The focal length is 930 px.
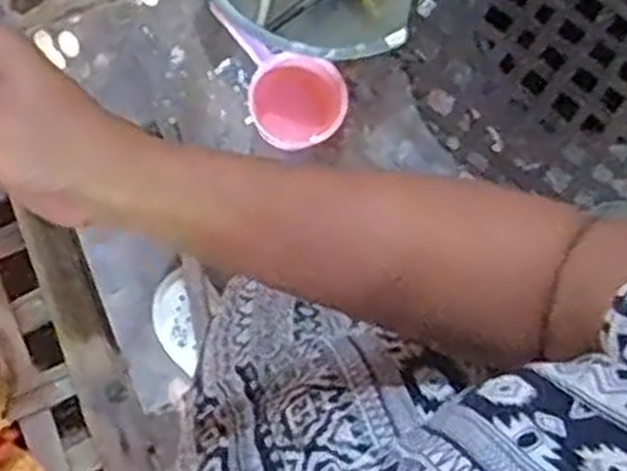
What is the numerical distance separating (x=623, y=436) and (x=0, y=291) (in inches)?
13.00

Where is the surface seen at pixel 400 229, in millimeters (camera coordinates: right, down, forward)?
(37, -4, 417)

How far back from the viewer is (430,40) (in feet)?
4.119

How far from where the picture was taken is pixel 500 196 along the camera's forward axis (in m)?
0.440

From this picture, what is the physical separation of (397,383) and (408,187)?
11.8cm

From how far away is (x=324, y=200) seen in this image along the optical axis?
0.414 m

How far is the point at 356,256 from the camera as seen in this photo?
419 mm

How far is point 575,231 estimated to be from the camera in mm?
440

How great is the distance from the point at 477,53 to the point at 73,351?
875 millimetres

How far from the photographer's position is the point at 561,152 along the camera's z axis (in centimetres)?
122.9

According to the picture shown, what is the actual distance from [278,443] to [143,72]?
1.063 m

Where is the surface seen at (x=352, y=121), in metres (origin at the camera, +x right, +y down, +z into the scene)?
(0.059, -0.182, 1.469)

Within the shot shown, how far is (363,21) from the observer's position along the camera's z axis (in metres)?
1.445

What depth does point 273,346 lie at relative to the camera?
0.708 m

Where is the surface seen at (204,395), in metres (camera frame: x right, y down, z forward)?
(-0.085, 0.121, 0.722)

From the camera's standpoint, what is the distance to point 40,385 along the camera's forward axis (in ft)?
1.616
